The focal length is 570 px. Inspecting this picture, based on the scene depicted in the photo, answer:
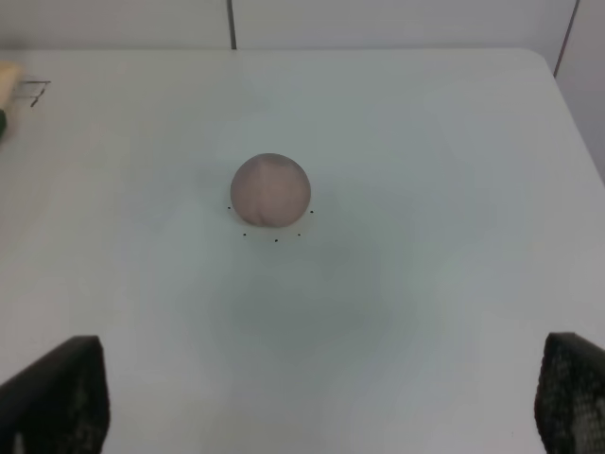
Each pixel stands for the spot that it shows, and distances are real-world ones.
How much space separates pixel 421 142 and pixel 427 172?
0.042m

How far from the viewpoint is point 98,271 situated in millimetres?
451

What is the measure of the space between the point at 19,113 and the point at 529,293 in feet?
1.636

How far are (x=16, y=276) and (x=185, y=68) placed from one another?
0.967 ft

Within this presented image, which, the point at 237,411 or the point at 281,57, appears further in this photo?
the point at 281,57

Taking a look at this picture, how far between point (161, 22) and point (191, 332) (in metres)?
0.391

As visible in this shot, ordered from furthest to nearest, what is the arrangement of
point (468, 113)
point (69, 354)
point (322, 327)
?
point (468, 113) > point (322, 327) > point (69, 354)

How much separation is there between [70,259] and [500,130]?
0.412 meters

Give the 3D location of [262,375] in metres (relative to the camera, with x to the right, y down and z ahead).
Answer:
(-0.029, 0.101, 0.395)

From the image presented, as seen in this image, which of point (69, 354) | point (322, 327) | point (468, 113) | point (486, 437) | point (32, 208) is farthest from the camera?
point (468, 113)

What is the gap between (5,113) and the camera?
55.2 cm

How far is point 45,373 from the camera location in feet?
0.311

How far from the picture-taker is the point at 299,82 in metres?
0.617

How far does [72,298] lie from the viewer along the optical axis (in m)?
0.434

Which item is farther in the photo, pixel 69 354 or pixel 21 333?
pixel 21 333

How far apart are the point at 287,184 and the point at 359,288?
0.319 ft

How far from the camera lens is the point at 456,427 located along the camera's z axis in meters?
0.373

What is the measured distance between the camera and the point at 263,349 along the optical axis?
16.04 inches

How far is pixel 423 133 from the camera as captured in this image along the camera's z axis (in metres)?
0.566

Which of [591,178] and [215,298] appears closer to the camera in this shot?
[215,298]

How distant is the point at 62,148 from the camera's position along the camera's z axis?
541mm

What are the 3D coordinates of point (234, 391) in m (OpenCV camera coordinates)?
(-0.047, 0.109, 0.387)

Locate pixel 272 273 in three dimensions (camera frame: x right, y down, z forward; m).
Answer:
(-0.025, 0.036, 0.452)
